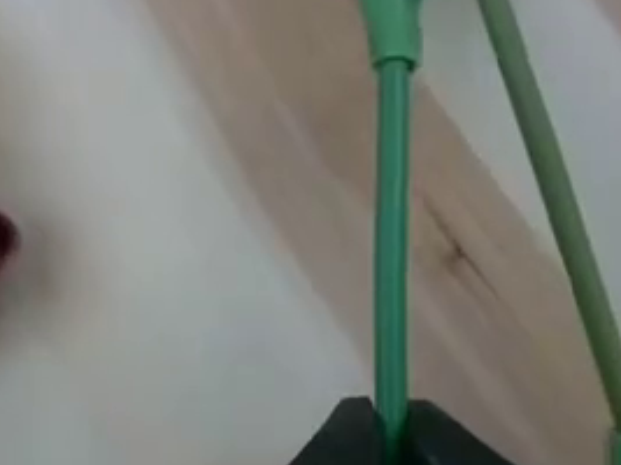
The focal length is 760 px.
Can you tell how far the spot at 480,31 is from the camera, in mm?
149 millimetres

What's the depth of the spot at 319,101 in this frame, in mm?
151 millimetres

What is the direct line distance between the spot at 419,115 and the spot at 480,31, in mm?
20 millimetres

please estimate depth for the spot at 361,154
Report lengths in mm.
147 millimetres

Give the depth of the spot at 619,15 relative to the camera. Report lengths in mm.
146 millimetres

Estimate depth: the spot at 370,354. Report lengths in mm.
137 millimetres

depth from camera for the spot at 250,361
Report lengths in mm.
140 millimetres

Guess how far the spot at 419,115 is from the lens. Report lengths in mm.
147 millimetres

